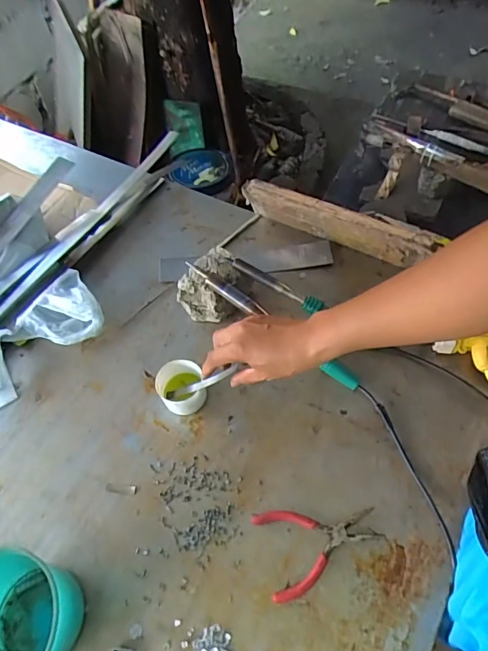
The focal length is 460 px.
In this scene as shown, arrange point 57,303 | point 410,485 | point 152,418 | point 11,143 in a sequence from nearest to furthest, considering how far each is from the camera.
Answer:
point 410,485 → point 152,418 → point 57,303 → point 11,143

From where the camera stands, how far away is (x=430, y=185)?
3.491ft

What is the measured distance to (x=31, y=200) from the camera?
2.692 ft

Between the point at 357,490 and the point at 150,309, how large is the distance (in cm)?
42.2

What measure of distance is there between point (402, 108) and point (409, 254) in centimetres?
79.8

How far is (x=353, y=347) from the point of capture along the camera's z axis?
1.630ft

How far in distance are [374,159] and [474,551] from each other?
0.95m

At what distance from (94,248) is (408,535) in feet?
2.21

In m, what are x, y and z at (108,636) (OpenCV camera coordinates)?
(-0.158, 0.362, 0.537)

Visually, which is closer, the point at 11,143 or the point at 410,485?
the point at 410,485

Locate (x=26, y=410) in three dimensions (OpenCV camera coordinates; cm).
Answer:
(-32.5, 12.6, 68.8)

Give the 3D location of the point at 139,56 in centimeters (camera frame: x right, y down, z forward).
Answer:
(-32.7, -83.8, 143.9)

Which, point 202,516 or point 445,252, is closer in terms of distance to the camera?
point 445,252

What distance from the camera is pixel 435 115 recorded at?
1256 millimetres

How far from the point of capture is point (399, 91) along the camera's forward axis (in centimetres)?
133.7

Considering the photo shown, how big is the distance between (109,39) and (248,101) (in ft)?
2.36

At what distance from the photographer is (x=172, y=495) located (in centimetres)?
61.3

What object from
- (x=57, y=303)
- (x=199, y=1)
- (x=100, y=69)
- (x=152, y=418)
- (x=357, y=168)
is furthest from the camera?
(x=100, y=69)

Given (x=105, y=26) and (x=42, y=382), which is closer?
(x=42, y=382)

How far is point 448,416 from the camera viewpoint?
639 mm

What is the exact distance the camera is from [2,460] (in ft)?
2.14

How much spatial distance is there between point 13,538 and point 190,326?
378 mm

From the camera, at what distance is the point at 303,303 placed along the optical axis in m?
0.70
